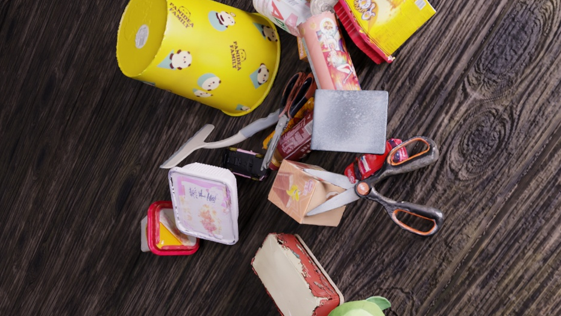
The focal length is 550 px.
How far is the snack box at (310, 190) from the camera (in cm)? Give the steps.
Opposite edges: (273, 180), (345, 209)
True span across the line of sight ≈ 13.1 cm
Span in the image = √((345 − 273)² + (209 − 180)²) = 78 px
Depth = focal length × true span / span in the image = 550 × 13.1 / 78 = 92.4 cm
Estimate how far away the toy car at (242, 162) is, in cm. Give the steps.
Opposite edges: (222, 158), (268, 170)
True span across the line of sight ≈ 9.6 cm
Span in the image = √((268 − 222)² + (170 − 158)²) = 48 px
Depth = focal length × true span / span in the image = 550 × 9.6 / 48 = 110.0 cm
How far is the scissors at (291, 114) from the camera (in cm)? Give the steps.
Opposite edges: (310, 71), (272, 168)
True span across the line of sight ≈ 18.9 cm
Span in the image = √((310 − 272)² + (168 − 71)²) = 104 px
Depth = focal length × true span / span in the image = 550 × 18.9 / 104 = 100.0 cm
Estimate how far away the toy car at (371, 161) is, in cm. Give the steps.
Opposite edges: (345, 175), (403, 147)
True span across the line of sight ≈ 10.4 cm
Span in the image = √((403 − 345)² + (175 − 147)²) = 64 px
Depth = focal length × true span / span in the image = 550 × 10.4 / 64 = 89.4 cm
